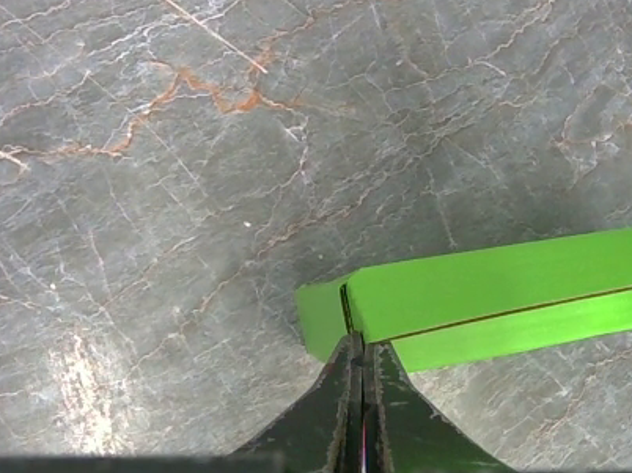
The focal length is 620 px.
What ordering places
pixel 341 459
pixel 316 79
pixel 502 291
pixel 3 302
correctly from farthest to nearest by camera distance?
1. pixel 316 79
2. pixel 3 302
3. pixel 502 291
4. pixel 341 459

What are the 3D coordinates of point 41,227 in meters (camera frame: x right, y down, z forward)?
(-0.092, -0.003, 0.218)

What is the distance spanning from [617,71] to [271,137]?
15.2 centimetres

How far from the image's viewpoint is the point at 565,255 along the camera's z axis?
0.516ft

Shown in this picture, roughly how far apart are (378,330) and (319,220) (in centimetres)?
10.0

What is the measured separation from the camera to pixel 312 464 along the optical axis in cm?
7.5

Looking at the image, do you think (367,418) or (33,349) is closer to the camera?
(367,418)

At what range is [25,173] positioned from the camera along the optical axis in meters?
0.22

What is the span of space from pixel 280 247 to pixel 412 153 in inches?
2.50

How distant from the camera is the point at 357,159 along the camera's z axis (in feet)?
0.78

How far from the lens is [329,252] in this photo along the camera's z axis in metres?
0.23

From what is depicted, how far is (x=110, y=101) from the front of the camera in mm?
225

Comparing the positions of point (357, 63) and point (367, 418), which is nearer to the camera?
point (367, 418)

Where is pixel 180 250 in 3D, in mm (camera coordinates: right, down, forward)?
(-48, 5, 224)

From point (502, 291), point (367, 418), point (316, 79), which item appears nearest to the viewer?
point (367, 418)

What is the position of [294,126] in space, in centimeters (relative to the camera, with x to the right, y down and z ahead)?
(-0.7, -4.1, 23.4)

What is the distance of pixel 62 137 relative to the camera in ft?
0.73

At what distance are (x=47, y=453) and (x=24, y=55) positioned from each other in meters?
0.14

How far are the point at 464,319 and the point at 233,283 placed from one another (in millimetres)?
107

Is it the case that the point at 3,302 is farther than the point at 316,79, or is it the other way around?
the point at 316,79

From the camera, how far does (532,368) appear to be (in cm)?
24.0

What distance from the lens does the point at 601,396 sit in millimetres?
244

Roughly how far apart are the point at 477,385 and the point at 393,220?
0.07 metres
